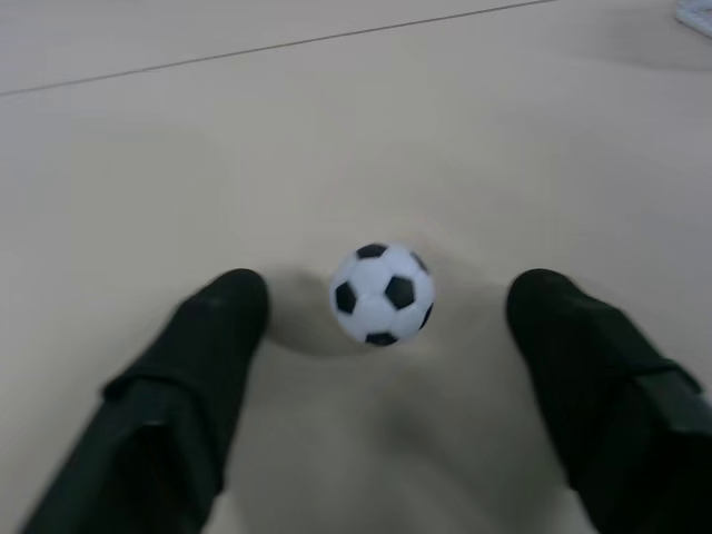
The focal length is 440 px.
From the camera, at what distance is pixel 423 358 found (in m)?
0.098

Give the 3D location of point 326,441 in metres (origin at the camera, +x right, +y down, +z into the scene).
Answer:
(-0.006, 0.034, 0.087)

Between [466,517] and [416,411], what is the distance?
0.070 feet

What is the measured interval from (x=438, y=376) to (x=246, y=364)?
0.041 meters

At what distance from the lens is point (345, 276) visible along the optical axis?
0.091 m

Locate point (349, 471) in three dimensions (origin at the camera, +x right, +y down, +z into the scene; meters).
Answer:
(-0.001, 0.039, 0.083)

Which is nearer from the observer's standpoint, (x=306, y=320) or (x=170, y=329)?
(x=170, y=329)

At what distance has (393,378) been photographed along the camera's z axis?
95 mm

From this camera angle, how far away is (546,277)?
9.2 cm

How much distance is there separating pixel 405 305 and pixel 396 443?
2.7 centimetres

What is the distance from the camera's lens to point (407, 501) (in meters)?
0.079

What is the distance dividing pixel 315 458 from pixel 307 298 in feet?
0.123

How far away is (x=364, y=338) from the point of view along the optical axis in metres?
0.087

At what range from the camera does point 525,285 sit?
0.305 ft

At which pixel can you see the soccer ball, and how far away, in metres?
(382,295), 0.087 metres

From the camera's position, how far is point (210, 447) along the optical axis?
67 mm

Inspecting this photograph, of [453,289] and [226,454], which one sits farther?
[453,289]

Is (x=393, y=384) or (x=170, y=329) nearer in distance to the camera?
(x=170, y=329)
